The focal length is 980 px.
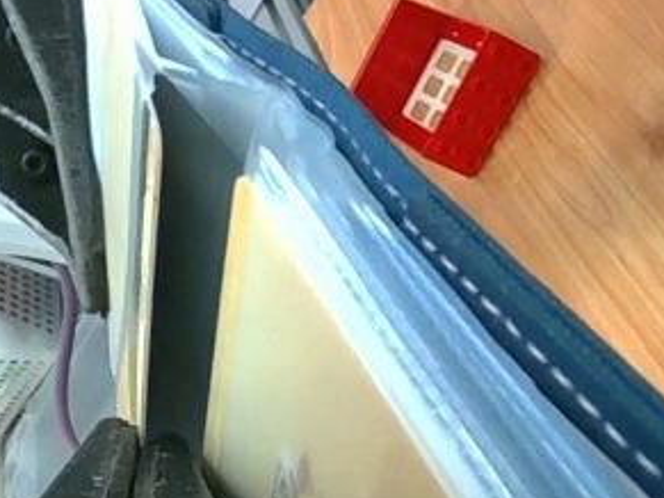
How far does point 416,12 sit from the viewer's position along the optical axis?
1.706 feet

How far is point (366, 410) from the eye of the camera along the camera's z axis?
9.1cm

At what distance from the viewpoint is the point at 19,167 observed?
23.0 centimetres

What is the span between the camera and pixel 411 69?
51.5cm

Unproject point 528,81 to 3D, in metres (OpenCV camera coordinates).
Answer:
(0.089, -0.077, 0.483)

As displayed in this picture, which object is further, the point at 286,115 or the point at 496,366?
the point at 286,115

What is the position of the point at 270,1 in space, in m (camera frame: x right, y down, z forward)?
(-0.050, -0.189, 0.770)

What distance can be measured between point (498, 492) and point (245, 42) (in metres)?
0.061

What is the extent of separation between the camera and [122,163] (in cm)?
15.1

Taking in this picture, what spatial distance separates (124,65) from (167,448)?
55 mm

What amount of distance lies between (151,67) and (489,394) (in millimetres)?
70

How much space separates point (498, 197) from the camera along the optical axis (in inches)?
18.64

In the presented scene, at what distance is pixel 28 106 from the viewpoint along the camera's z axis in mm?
223

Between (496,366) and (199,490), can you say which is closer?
(496,366)

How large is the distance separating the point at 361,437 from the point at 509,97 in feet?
1.330

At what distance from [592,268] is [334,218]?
0.331 m

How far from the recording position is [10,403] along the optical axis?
94.2 centimetres

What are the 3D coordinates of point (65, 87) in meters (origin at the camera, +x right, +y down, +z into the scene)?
(-0.051, -0.031, 0.185)

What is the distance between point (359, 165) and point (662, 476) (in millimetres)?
42

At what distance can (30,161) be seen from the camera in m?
0.229
